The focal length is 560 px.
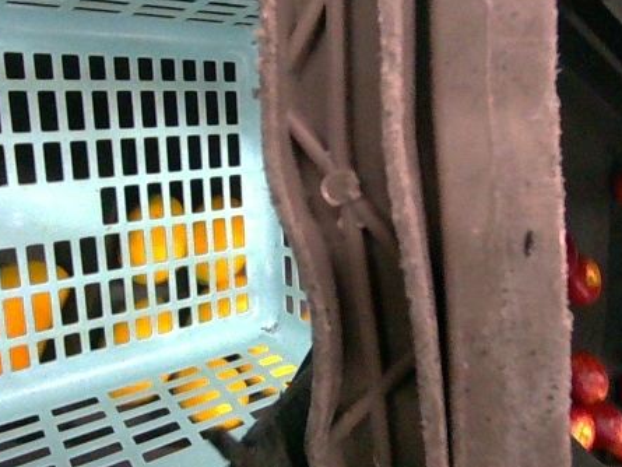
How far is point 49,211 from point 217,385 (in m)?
0.136

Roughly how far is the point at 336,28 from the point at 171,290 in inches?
11.82

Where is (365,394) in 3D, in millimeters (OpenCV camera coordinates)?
(7, 21, 75)

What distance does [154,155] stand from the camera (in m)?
0.332

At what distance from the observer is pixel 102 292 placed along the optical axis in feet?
1.076

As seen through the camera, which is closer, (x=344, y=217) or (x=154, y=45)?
(x=344, y=217)

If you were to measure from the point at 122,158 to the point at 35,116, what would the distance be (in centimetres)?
4.9

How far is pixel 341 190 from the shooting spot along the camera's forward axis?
73mm

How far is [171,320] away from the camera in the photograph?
1.167 ft

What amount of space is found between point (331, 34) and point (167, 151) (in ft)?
0.918

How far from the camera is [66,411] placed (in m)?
0.315

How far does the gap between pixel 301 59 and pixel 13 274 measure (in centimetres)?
27.8

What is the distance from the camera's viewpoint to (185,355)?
1.182 feet

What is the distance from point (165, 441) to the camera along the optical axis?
286mm

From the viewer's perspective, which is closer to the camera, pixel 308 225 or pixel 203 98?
pixel 308 225

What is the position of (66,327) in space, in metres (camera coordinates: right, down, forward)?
(-0.137, 0.053, 0.320)

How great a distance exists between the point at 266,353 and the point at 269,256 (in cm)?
6.3

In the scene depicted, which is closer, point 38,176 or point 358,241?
point 358,241

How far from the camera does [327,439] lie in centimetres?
7.7

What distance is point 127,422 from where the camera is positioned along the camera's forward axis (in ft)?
0.996

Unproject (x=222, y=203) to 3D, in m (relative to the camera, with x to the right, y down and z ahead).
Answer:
(-0.057, -0.020, 0.363)
